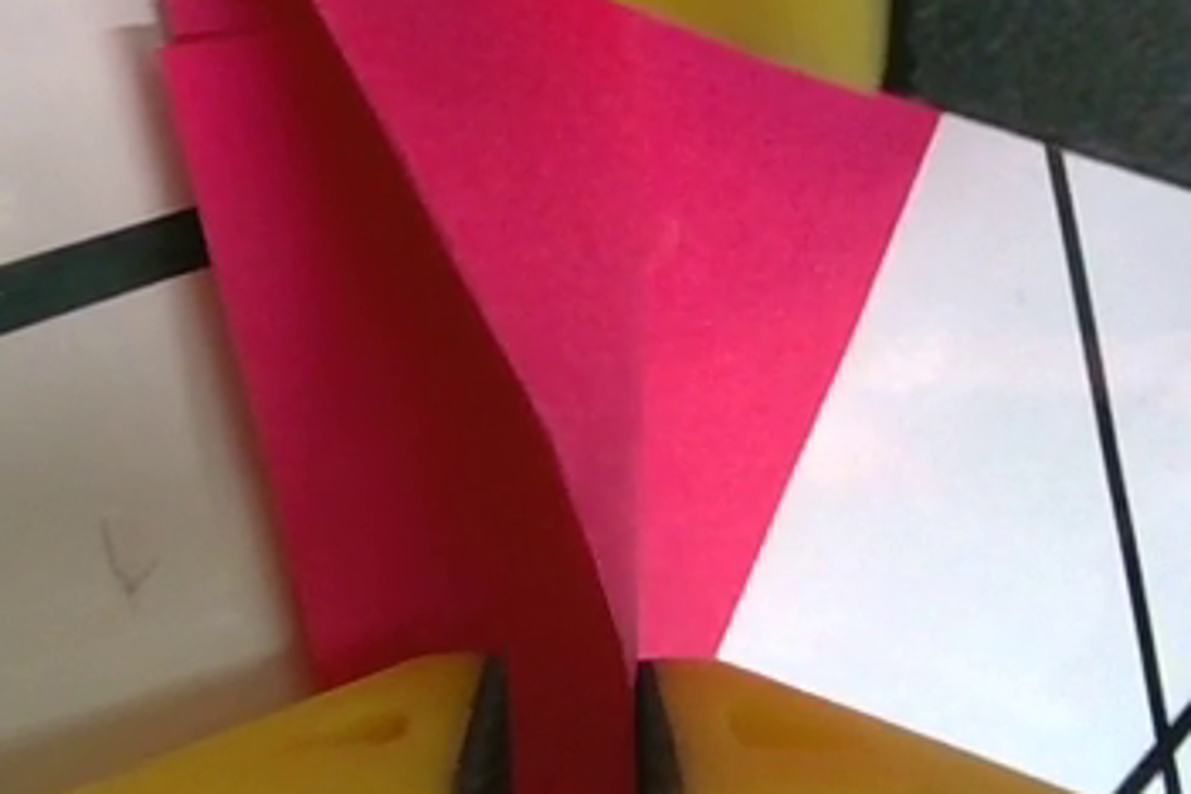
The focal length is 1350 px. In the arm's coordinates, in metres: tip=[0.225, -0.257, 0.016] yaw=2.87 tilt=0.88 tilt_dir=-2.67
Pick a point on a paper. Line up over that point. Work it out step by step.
Paper: at (544, 246)
Where the gripper would land: (561, 714)
Error right in the picture ≈ -0.001 m
Error up in the picture ≈ 0.033 m
Picture right, in the arm's axes = (cos(yaw), sin(yaw)) = (cos(2.87), sin(2.87)) = (-0.963, 0.268)
Picture up, in the arm's axes = (-sin(yaw), cos(yaw)) = (-0.268, -0.963)
Move = error right × picture right + error up × picture up = -0.001 × (-0.963, 0.268) + 0.033 × (-0.268, -0.963) = (-0.008, -0.032) m
Target = tip + move = (0.225, -0.257) + (-0.008, -0.032) = (0.217, -0.289) m
Length of the move = √((-0.008)² + (-0.032)²) = 0.033 m
Lined up before the move (within 0.02 m)? 0.033 ≥ 0.02, so no
